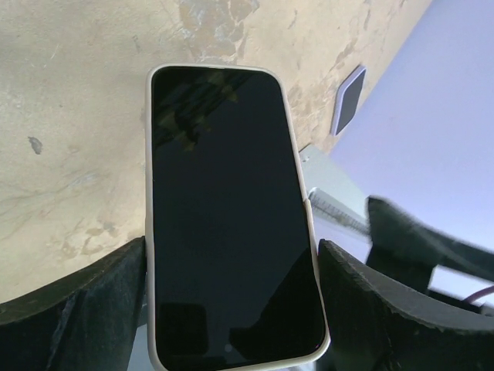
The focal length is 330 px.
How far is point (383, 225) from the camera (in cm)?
24.0
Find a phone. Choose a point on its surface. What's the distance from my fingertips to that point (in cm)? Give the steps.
Where the fingertips would meet: at (233, 243), depth ≈ 14.8 cm
Phone: at (238, 317), depth ≈ 13.5 cm
Forward = object depth − fingertip depth = 13.5 − 14.8 = -1.3 cm
Right of the fingertips ≈ 0.3 cm
Down from the fingertips ≈ 2.8 cm
Straight-line distance = √(forward² + right² + down²) = √((-1.3)² + 0.3² + 2.8²) = 3.1 cm
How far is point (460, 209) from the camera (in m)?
0.708
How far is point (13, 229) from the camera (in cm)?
22.7
